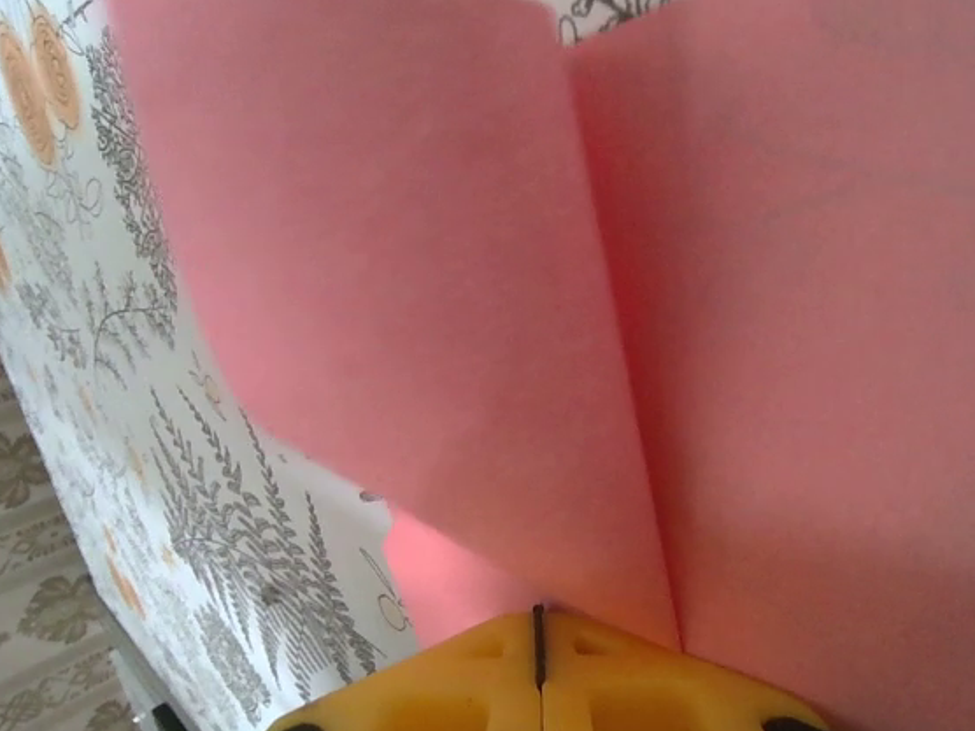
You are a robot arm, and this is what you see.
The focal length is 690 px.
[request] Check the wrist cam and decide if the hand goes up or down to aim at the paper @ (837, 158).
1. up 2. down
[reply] 1
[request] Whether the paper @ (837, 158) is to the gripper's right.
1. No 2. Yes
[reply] 2
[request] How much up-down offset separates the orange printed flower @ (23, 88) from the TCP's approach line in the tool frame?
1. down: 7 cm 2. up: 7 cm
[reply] 2
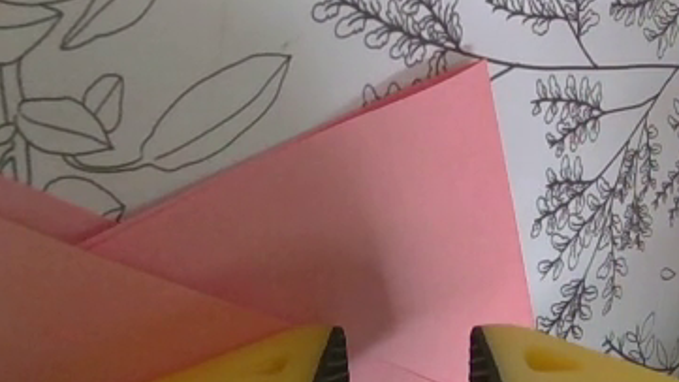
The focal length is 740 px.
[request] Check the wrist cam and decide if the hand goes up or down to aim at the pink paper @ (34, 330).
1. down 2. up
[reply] 2
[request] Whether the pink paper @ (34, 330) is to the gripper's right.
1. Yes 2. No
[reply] 2
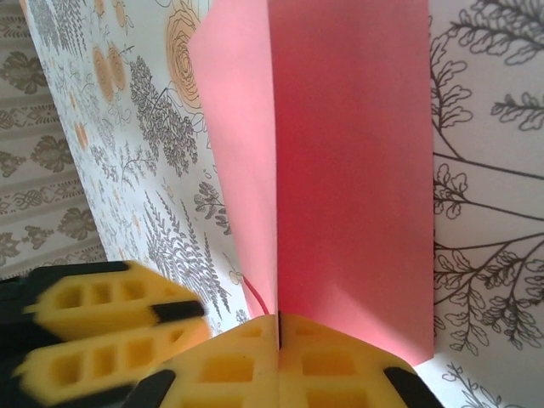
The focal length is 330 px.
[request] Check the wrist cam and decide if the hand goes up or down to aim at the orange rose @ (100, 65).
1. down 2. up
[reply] 2
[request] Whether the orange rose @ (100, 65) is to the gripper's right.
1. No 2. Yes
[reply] 1
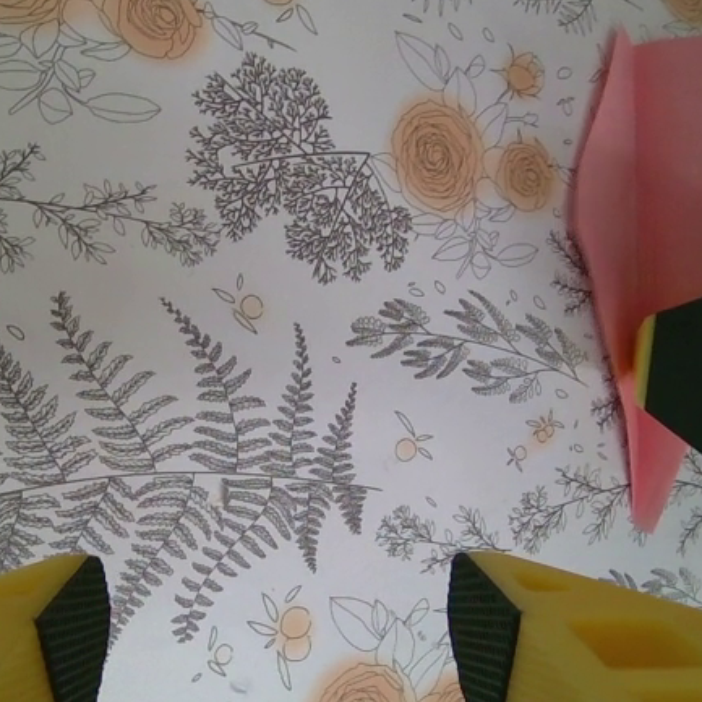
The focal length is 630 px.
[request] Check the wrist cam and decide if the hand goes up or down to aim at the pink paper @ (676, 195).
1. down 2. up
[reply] 2
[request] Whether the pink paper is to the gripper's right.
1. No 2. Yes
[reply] 2
